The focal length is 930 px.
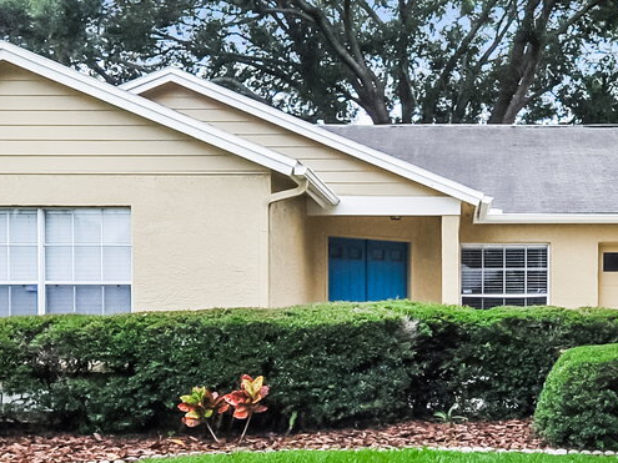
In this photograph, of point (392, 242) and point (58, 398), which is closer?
point (58, 398)

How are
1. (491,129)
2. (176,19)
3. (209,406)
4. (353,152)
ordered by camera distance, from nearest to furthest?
1. (209,406)
2. (353,152)
3. (491,129)
4. (176,19)

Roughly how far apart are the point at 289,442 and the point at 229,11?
22.0m

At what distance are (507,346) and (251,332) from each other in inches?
98.7

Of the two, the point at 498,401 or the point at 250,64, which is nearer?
the point at 498,401

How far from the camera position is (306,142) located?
1341 cm

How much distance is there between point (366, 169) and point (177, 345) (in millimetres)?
5509

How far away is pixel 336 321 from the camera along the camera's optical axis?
8408 millimetres

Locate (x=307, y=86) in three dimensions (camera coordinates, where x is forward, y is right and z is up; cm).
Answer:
(2918, -5, 455)

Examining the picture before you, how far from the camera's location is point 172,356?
27.1 feet

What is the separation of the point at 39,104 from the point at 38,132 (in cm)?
32

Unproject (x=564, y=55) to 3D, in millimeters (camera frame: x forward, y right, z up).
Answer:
(29118, 7922, 5461)

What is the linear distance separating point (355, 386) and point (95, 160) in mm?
3841

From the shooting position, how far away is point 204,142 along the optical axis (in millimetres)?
10032

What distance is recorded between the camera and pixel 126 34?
26074 mm

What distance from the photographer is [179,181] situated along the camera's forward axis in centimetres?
1003

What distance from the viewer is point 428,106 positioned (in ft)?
96.2

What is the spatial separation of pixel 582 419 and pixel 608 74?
77.0ft

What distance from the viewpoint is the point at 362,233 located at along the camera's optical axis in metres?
14.0

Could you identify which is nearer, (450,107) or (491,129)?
(491,129)

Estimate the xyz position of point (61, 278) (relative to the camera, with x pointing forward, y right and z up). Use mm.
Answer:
(9968, -2686, -515)

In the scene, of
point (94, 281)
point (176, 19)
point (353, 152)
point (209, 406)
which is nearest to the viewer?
point (209, 406)

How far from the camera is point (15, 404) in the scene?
8.47 meters
